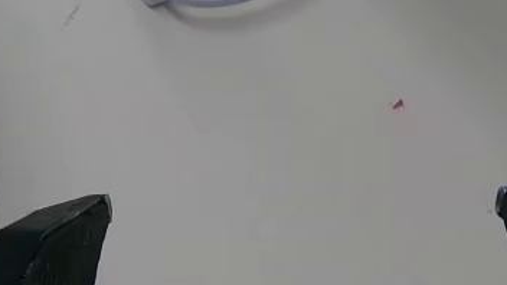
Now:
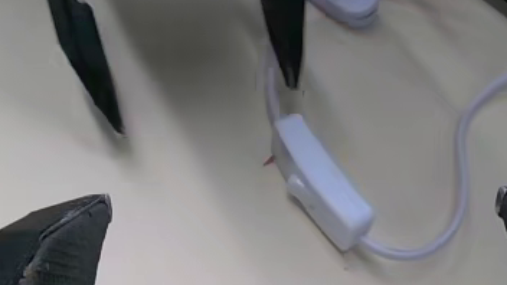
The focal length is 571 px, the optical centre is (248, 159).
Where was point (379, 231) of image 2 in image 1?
out of view
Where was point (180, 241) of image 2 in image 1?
[307, 183]
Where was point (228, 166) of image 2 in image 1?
[352, 110]
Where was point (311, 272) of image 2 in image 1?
[448, 216]
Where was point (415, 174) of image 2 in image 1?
out of view
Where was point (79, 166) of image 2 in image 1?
[203, 112]
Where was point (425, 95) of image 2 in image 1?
out of view
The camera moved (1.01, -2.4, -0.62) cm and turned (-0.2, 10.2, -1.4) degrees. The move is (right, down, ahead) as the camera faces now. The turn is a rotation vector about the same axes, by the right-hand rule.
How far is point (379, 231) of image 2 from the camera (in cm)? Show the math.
In image 1: out of view, so can't triangulate
Depth ≈ 24.5 cm
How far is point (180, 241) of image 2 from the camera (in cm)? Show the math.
In image 1: (307, 183)
Lens distortion: small
With the camera's turn undone = (307, 183) rotated by (0.2, -10.2, 1.4) degrees = (204, 181)
Shift in y = 181 - 241 = -60 px
Pixels from centre = 181 - 159 = 22 px
Depth = (focal length * move down - pixels from centre * move ahead) / shift = (571 * (-2.4) - 22 * (-0.62)) / (-60) = (-1370.4 - (-13.64)) / (-60) = -1356.76 / (-60) = 22.6 cm
